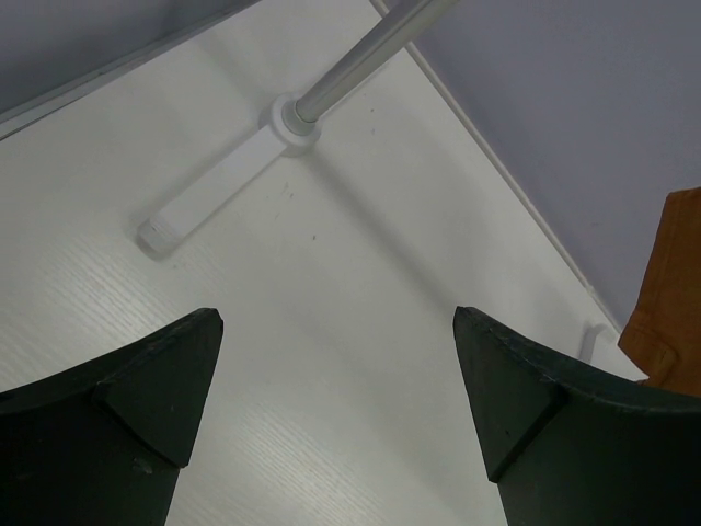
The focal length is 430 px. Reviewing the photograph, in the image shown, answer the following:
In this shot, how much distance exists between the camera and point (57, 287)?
31.4 centimetres

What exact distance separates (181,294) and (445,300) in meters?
0.292

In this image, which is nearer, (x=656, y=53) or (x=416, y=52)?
(x=656, y=53)

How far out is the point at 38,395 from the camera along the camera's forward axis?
77 mm

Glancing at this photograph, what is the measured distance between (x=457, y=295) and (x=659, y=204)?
0.951ft

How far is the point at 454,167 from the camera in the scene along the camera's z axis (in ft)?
1.844

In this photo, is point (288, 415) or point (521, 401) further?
point (288, 415)

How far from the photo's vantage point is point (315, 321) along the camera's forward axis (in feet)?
1.359

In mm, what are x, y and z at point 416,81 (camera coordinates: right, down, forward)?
(83, -246, 560)

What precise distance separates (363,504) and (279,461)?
96 millimetres

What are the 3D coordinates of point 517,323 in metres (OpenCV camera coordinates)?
(0.215, 0.072, 0.561)

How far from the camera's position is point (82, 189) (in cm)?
33.5

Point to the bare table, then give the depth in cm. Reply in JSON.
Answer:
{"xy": [362, 230], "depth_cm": 46.5}

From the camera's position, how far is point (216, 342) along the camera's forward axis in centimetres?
15.1

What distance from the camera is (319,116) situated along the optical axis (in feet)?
1.351

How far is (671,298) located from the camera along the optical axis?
1.307ft

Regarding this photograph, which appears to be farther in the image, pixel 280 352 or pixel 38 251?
pixel 280 352

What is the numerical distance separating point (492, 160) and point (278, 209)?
13.58 inches
